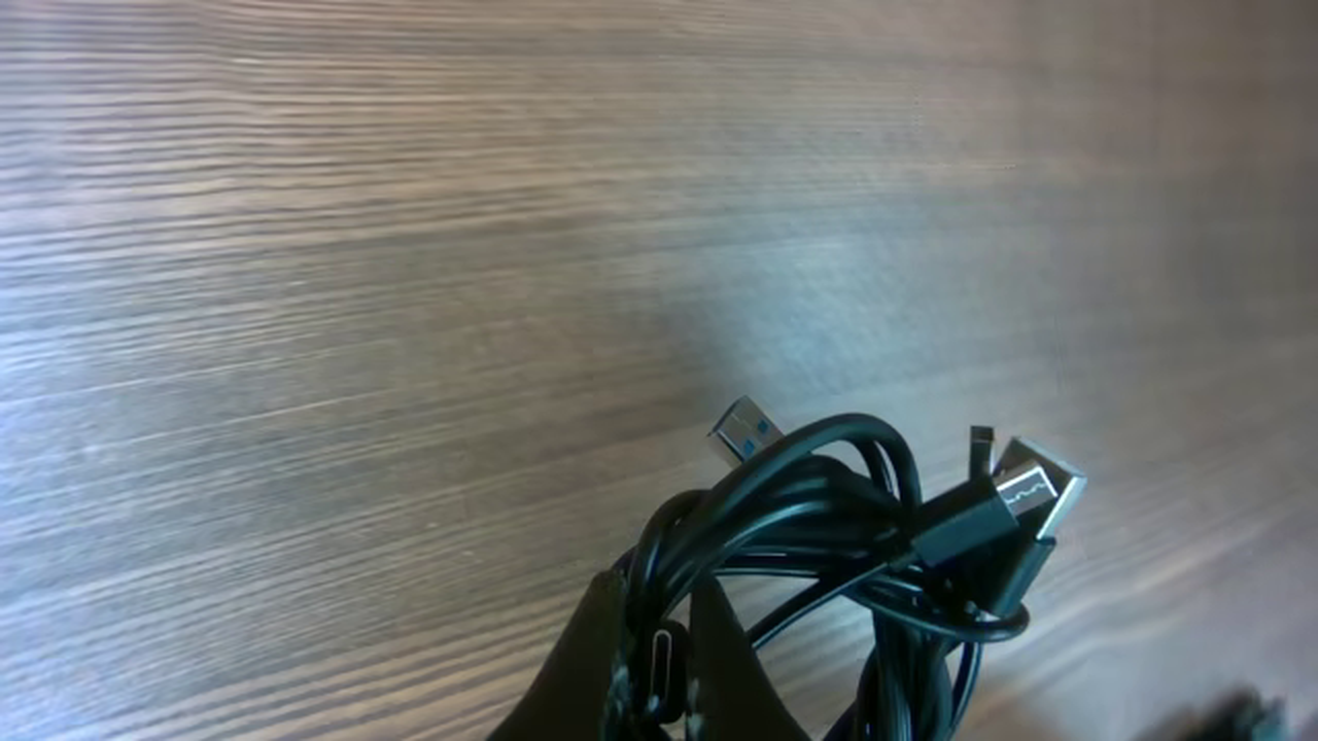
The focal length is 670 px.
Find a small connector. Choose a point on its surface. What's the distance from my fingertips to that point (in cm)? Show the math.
Where the fingertips would meet: pixel (653, 608), depth ≈ 9.5 cm
Small connector: pixel (744, 433), depth ≈ 11.9 cm
Ahead = object depth - fingertip depth = 11.9 - 9.5 = 2.4 cm
Right of the fingertips ≈ 1.6 cm
Down from the fingertips ≈ -2.3 cm
Distance = √(ahead² + right² + down²) = √(2.4² + 1.6² + (-2.3)²) = 3.7 cm
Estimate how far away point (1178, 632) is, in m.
0.405
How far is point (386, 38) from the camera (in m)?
0.193
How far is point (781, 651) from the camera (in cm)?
27.0
